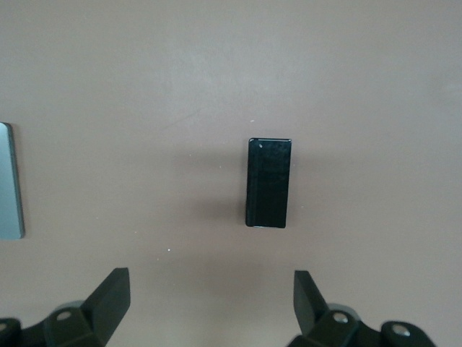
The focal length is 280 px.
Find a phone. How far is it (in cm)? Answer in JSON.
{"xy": [268, 169], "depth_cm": 47.7}
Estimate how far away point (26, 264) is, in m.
0.524
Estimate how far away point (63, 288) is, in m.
0.534
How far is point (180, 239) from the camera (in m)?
0.513
